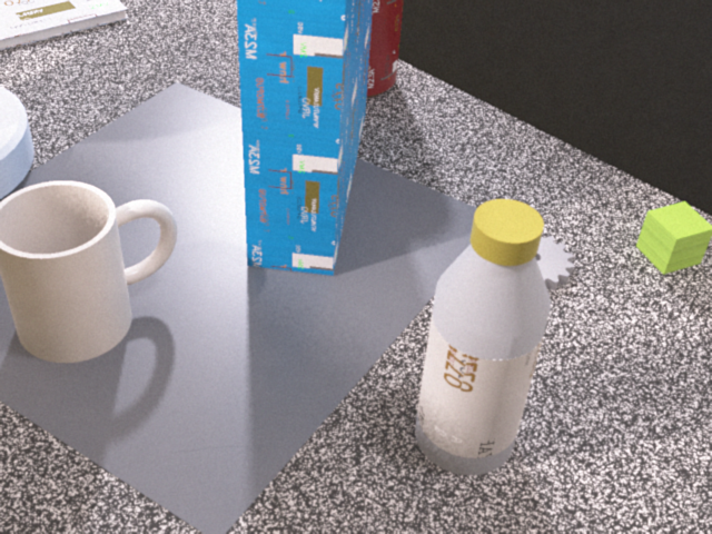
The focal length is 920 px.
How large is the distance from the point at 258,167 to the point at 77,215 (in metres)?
0.107

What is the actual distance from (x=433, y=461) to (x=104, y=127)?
376 mm

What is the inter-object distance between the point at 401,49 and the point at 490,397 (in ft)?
3.005

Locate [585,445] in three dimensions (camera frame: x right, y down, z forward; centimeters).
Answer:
(12.3, 9.6, 49.2)

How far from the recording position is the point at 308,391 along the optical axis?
0.510m

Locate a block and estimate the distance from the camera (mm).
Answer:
[674, 237], 580 mm

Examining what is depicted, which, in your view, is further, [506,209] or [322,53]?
[322,53]

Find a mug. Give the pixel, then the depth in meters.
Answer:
[79, 282], 0.481 meters

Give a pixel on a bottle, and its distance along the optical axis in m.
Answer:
(484,342), 0.408 m

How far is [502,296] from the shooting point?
39.9cm

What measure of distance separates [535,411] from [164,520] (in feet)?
0.679

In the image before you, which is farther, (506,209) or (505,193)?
(505,193)

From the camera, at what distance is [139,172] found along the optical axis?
0.651 metres

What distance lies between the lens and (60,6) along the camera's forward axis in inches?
31.98

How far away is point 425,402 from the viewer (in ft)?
1.517

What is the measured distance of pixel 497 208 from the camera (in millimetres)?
401

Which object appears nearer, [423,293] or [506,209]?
[506,209]

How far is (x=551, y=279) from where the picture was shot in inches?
22.75

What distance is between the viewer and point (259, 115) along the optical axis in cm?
50.7

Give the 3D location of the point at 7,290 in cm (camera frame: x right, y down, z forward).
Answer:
(-18.8, 1.3, 49.6)
